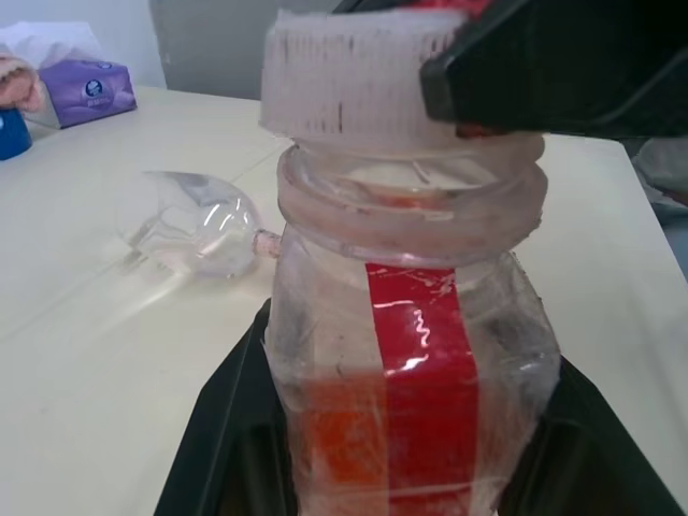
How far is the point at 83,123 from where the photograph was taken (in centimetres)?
56.8

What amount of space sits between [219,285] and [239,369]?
0.759 ft

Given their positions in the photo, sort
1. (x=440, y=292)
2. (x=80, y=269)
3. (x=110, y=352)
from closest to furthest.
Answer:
(x=440, y=292) → (x=110, y=352) → (x=80, y=269)

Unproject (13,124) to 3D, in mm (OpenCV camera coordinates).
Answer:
(-368, -154, 464)

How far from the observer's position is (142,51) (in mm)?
754

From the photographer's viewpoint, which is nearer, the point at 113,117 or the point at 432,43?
the point at 432,43

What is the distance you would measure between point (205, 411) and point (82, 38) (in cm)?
69.8

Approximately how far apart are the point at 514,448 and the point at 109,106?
2.236 ft

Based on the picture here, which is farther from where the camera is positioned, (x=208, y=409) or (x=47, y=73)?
(x=47, y=73)

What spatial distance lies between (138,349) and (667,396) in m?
0.290

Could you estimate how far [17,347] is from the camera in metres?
0.239

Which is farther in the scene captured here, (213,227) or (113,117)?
(113,117)

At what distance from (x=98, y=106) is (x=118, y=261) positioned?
1.254 ft

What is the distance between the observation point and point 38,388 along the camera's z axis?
0.710 ft

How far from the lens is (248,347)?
0.069 m

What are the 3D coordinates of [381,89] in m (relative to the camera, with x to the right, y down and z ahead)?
(0.005, -0.025, 0.062)

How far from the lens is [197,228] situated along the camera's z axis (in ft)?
0.877

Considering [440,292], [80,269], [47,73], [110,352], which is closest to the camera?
[440,292]

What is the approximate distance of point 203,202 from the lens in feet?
0.895

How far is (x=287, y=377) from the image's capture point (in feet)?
0.198

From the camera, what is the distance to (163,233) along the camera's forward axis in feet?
0.882

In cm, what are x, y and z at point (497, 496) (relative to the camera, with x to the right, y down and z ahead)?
(2.3, 3.5, 6.3)

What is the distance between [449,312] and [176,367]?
208 millimetres
